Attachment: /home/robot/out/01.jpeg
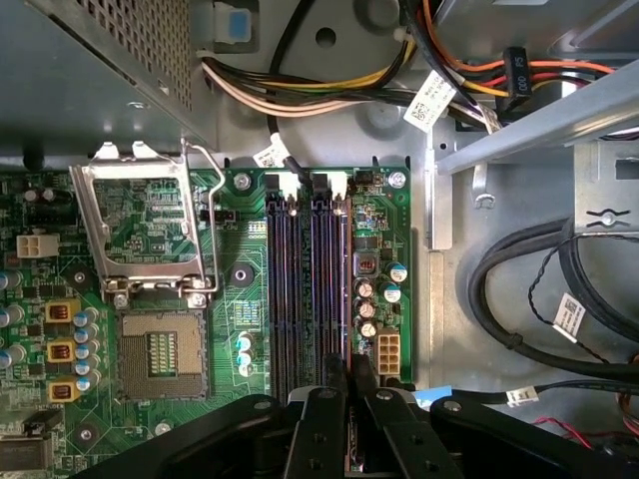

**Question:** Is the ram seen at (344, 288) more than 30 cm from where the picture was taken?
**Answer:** Nope

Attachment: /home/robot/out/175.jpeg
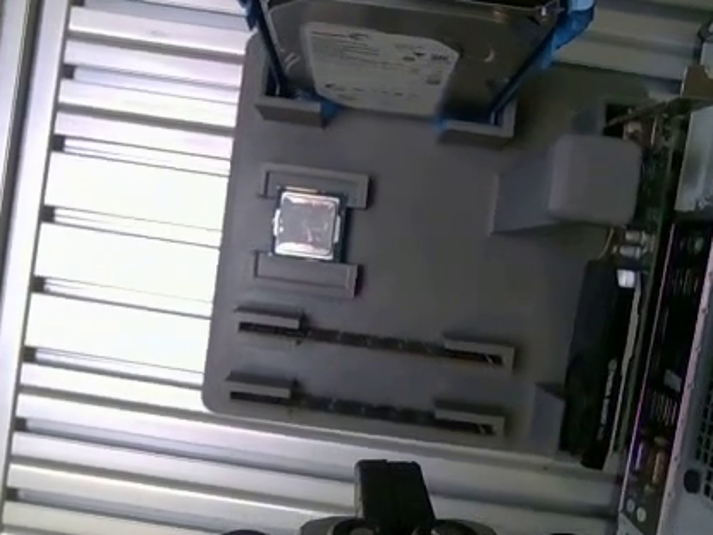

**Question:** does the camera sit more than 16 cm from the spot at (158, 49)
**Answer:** Yep

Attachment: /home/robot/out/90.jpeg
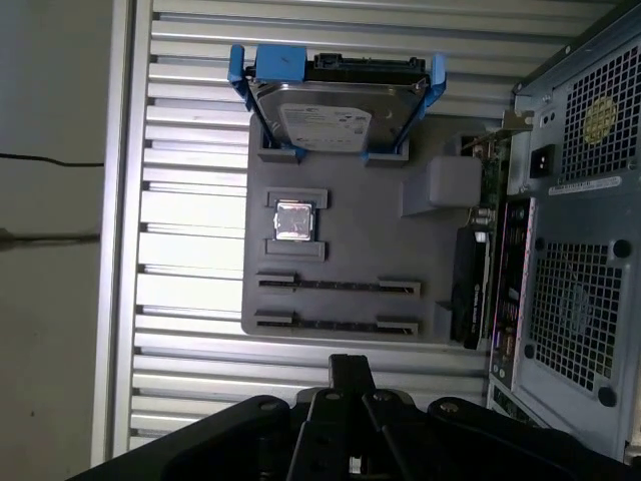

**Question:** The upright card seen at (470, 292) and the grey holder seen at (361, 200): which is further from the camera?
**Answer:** The grey holder

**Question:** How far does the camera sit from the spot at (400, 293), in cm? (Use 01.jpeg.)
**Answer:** Roughly 18.0 cm

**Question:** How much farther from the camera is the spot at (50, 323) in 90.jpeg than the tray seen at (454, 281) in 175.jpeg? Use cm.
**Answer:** 85.5 cm

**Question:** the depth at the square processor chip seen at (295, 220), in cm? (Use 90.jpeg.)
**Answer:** Roughly 35.1 cm

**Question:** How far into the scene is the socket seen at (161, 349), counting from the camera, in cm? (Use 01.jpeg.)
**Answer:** Roughly 18.3 cm

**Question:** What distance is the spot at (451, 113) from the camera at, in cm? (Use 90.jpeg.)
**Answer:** Roughly 36.5 cm

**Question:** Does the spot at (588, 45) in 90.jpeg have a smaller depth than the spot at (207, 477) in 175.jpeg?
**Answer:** Yep

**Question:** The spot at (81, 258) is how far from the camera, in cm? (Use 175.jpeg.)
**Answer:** Roughly 37.0 cm

